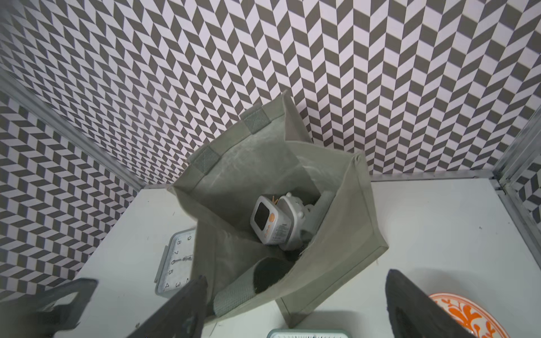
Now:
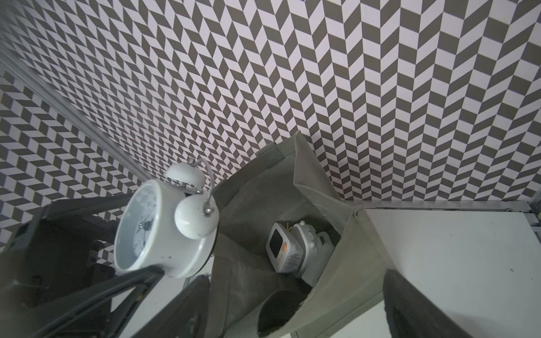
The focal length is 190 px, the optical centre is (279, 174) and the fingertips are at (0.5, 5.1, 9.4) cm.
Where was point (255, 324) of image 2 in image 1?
[249, 282]
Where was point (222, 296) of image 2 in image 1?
[208, 263]
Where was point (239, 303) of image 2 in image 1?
[227, 271]
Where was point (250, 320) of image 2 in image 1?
[242, 281]
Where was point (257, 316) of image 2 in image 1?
[250, 274]
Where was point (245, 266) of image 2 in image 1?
[232, 235]
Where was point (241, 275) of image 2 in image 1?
[227, 242]
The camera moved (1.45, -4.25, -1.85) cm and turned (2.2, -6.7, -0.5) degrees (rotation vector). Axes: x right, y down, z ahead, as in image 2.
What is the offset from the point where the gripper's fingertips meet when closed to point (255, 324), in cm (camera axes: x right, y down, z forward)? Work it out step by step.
Match in image 1: (249, 282)
Lens distortion: small, but non-square pixels can throw off triangulation
Estimated depth ≈ 19.3 cm
Right of the camera ≈ -2.5 cm
Down from the camera ≈ 14.3 cm
Offset = (right, down, depth) - fingertips = (-2.5, 14.3, 19.3) - (0.5, 5.1, 9.4) = (-3.0, 9.2, 9.9) cm
Would closing now pinch that exact spot? no
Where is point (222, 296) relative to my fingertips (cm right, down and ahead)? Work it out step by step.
Match in image 1: (208, 263)
Lens distortion: small, but non-square pixels can throw off triangulation
Estimated depth ≈ 24.7 cm
Right of the camera ≈ -7.5 cm
Down from the camera ≈ 14.8 cm
Offset = (right, down, depth) - fingertips = (-7.5, 14.8, 24.7) - (0.5, 5.1, 9.4) = (-8.0, 9.7, 15.3) cm
Would closing now pinch that exact spot? no
